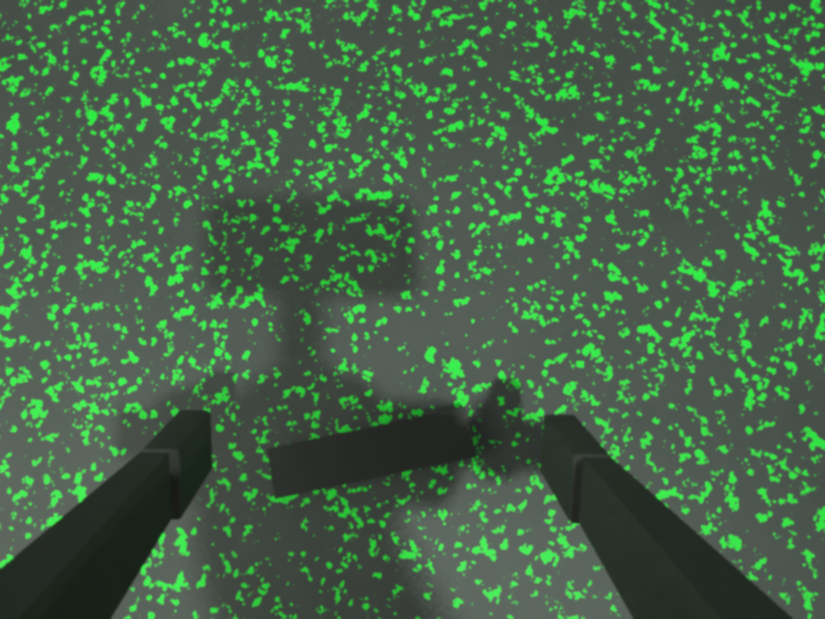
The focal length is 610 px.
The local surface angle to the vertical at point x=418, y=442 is 90 degrees.
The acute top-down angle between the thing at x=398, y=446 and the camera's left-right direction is 12 degrees.
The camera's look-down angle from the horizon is 77 degrees.
